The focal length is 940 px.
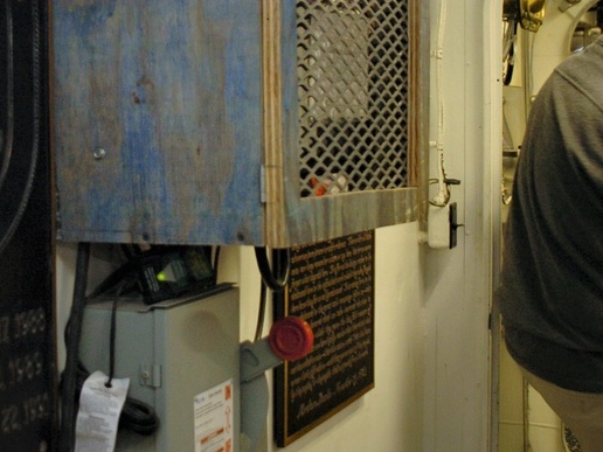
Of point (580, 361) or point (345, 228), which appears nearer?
point (345, 228)

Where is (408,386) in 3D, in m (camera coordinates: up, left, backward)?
(-0.52, -0.34, -3.12)

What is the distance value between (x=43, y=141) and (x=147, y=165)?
0.17m

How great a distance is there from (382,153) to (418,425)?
1723 mm

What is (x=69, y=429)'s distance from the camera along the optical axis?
1.49m

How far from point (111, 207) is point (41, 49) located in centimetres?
26

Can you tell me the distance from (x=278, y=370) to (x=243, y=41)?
1.06 meters

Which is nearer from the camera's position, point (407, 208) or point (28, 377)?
point (28, 377)

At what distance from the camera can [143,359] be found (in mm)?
1492

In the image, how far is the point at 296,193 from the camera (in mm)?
1392

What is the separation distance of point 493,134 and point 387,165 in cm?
140

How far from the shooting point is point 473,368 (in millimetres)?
3152

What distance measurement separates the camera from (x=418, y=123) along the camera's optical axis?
182 cm

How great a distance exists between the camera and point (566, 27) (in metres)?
4.03

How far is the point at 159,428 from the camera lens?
1497 mm

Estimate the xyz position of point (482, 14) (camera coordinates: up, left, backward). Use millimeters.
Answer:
(671, -570, -2993)

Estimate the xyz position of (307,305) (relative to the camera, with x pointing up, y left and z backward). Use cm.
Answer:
(-19, -1, -229)

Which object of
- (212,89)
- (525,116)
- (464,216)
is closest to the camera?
(212,89)

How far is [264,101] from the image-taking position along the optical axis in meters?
1.34

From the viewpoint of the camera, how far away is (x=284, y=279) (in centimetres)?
182

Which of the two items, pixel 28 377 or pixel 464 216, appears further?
pixel 464 216

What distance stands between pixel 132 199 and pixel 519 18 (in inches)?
96.1

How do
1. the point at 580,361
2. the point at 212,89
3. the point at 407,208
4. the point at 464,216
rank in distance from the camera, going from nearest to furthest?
the point at 212,89, the point at 407,208, the point at 580,361, the point at 464,216
